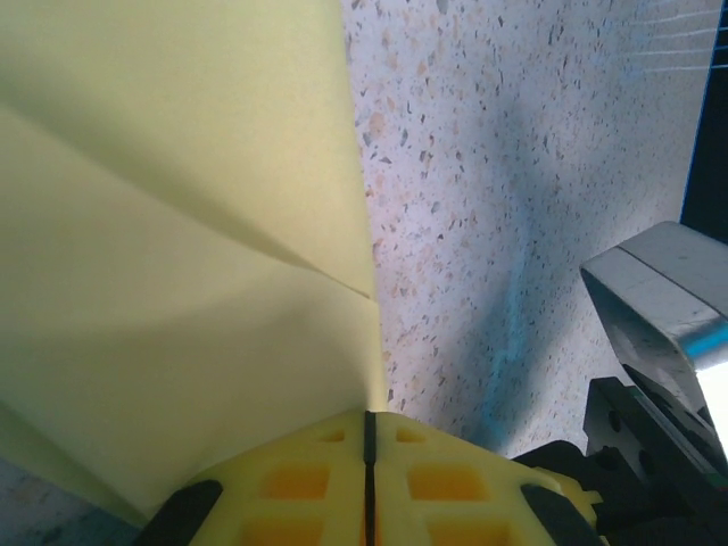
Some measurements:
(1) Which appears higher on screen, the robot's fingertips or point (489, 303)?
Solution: point (489, 303)
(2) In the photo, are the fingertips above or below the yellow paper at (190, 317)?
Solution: below
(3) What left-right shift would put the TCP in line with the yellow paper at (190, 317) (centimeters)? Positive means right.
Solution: -2.5
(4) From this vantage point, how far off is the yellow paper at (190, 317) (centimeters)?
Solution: 6.1
